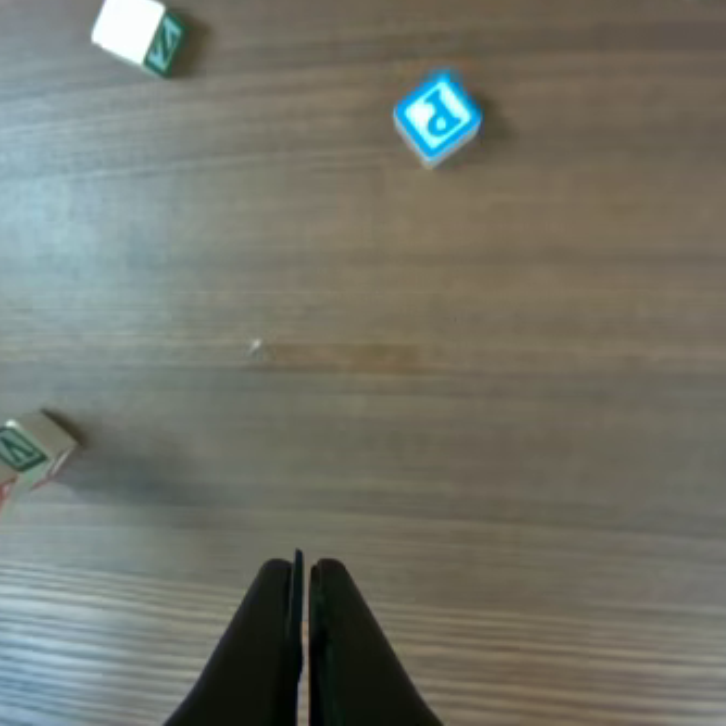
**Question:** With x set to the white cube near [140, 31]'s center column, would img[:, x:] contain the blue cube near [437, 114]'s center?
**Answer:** yes

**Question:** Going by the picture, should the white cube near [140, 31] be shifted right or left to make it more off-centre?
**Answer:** left

